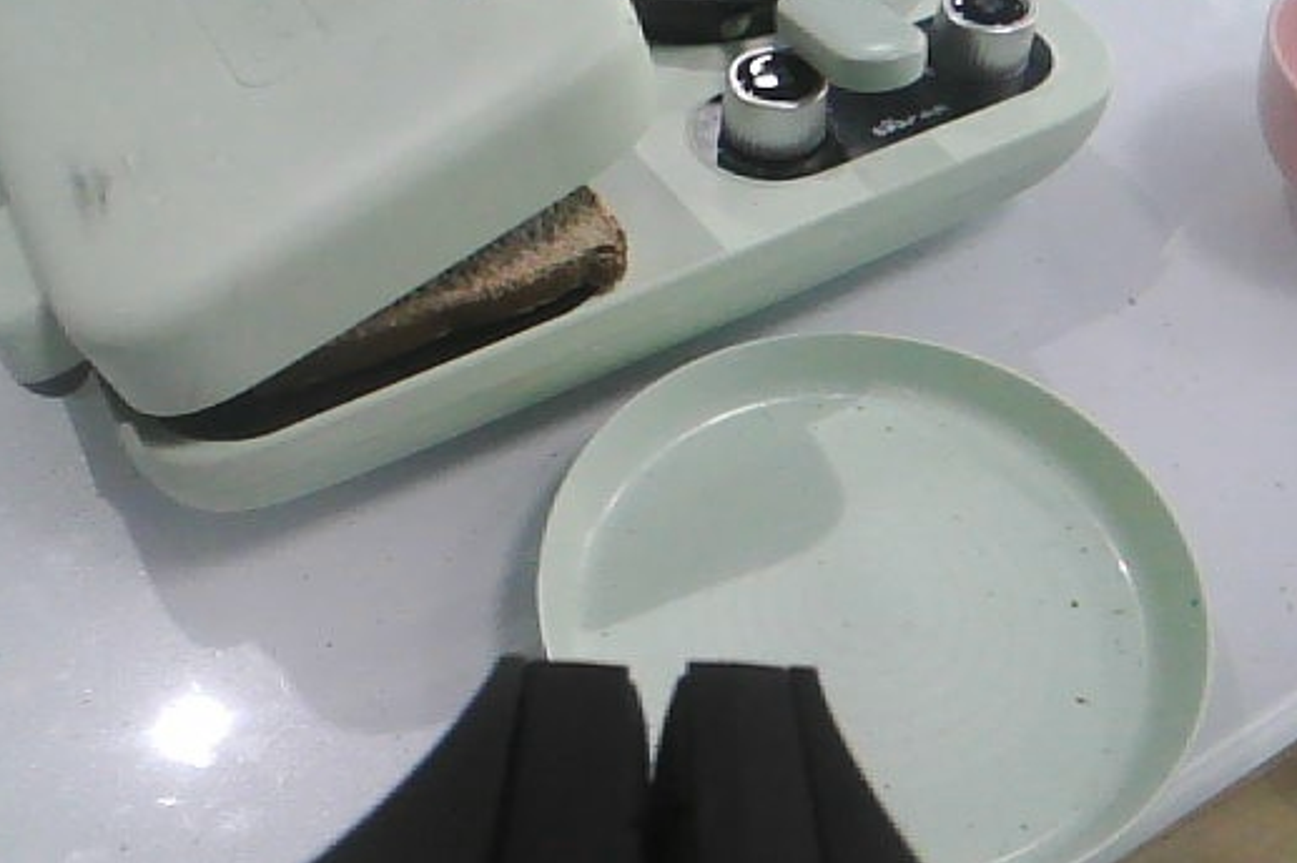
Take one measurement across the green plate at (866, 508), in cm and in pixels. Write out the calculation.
Physical size: about 18.3 cm
Opposite edges: (613, 417), (1182, 751)
Size in pixels = sqrt((1182 - 613)^2 + (751 - 417)^2) = 660 px
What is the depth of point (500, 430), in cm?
40.3
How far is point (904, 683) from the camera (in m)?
0.34
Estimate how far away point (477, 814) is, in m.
0.09
